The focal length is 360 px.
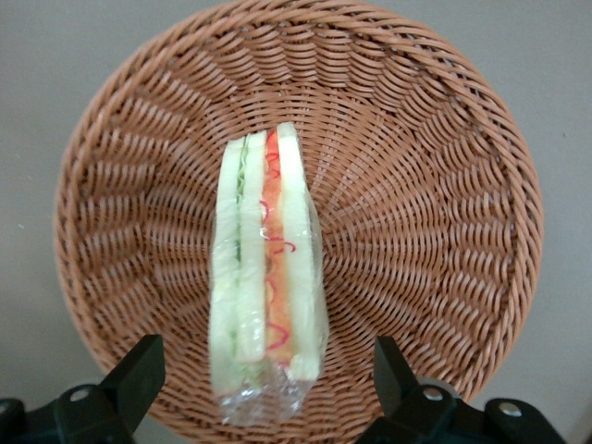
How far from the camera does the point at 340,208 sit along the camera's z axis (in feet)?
0.818

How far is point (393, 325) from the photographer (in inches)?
10.52

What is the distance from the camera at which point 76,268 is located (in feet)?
0.732

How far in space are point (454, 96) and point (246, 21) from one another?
120 mm

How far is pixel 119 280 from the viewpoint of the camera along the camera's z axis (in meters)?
0.249

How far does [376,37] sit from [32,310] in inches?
12.52

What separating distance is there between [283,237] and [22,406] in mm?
113

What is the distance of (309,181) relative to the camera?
0.246 metres

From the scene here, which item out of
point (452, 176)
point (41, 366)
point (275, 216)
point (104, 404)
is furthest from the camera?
point (41, 366)

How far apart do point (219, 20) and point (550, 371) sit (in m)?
0.346

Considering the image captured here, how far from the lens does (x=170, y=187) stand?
252mm

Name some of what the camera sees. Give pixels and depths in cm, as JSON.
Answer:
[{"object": "sandwich", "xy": [266, 277], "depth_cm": 16.6}]

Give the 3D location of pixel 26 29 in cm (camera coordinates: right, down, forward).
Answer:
(-18.5, -13.5, 24.4)

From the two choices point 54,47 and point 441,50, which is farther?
point 54,47

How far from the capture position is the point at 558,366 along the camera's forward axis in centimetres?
28.6

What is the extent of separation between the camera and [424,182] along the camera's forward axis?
0.805 ft

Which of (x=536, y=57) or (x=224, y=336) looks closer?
(x=224, y=336)

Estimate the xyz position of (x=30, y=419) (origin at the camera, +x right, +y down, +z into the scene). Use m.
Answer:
(-0.076, 0.054, 0.101)
